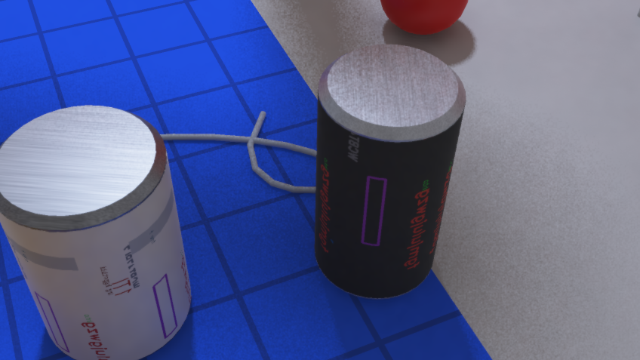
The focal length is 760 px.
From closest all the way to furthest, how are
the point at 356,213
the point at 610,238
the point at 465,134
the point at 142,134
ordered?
the point at 142,134
the point at 356,213
the point at 610,238
the point at 465,134

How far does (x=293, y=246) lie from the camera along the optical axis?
1.402ft

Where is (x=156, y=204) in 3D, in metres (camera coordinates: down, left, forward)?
(0.010, 0.068, 0.318)

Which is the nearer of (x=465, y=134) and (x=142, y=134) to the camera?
(x=142, y=134)

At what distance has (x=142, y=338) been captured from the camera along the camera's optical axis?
0.36 meters

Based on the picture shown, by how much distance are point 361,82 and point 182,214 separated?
0.519 ft

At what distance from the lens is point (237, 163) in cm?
47.3

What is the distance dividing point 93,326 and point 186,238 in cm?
9.7

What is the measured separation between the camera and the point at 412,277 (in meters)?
0.39

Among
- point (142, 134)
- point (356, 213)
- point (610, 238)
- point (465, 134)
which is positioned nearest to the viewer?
point (142, 134)

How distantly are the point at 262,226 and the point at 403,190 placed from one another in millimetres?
123

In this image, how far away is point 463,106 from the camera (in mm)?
332

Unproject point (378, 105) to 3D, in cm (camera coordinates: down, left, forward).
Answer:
(-3.2, -2.5, 32.6)

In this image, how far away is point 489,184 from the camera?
0.47m

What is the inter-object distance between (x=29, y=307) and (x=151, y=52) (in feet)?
0.73

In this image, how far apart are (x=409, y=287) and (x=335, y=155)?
98mm

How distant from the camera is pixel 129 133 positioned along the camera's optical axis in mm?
328

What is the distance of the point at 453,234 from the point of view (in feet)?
1.43

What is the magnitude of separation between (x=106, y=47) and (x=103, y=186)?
0.902 ft

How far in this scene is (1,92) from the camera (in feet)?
1.69

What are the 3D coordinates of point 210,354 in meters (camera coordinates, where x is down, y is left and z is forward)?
(0.087, 0.055, 0.379)

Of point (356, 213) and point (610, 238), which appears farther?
point (610, 238)
